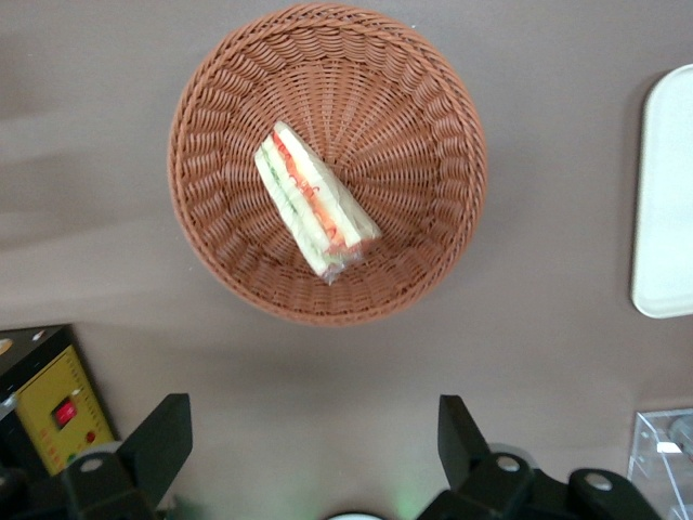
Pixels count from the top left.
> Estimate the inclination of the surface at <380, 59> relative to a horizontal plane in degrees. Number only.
65
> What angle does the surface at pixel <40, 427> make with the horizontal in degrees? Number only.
90
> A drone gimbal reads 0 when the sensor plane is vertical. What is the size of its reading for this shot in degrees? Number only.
68
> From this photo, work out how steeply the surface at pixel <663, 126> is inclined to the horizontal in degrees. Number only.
1
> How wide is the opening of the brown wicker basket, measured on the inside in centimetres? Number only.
27.3
